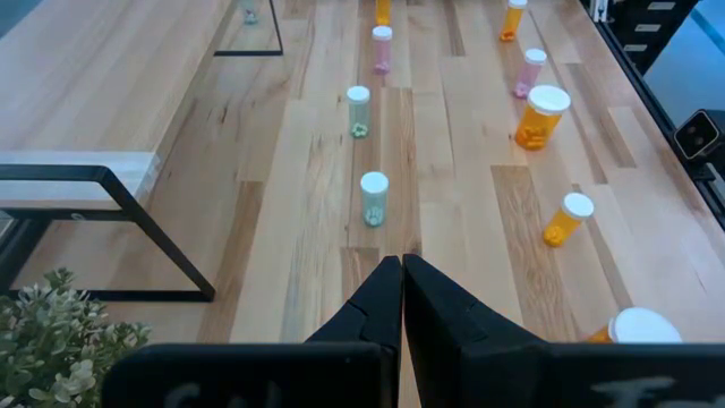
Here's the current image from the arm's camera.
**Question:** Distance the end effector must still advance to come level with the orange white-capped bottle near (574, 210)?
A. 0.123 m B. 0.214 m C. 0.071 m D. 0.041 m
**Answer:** B.

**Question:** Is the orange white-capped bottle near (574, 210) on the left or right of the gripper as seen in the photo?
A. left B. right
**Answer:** B.

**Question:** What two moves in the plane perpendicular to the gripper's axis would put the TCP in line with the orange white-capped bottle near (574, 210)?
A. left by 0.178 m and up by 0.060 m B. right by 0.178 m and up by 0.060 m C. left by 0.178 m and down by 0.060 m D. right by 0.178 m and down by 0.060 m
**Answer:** D.

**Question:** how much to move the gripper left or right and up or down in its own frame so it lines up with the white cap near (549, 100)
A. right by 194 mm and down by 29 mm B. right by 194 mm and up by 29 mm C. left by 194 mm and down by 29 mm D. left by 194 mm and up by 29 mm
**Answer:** B.

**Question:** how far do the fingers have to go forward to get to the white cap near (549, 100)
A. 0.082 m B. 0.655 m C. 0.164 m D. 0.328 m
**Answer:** D.

